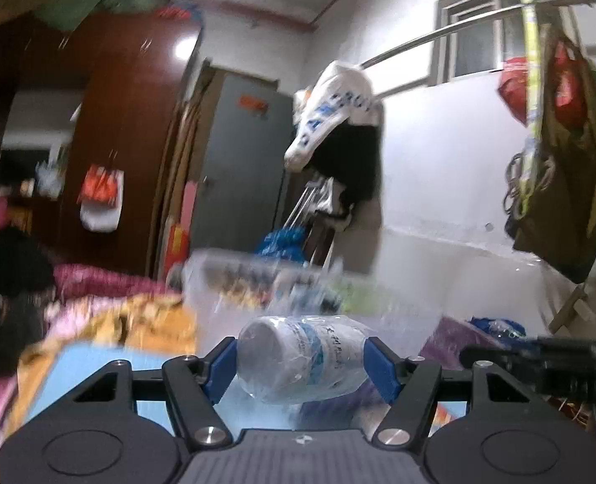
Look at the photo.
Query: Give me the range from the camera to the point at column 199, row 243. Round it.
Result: approximately 260 cm
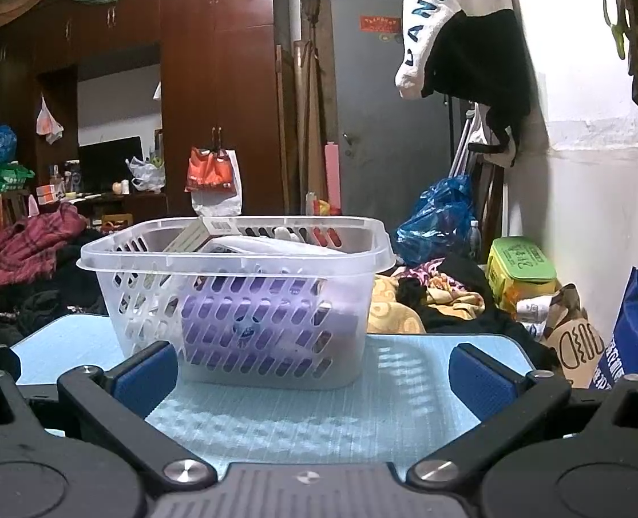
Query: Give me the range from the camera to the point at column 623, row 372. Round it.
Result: approximately 51 cm
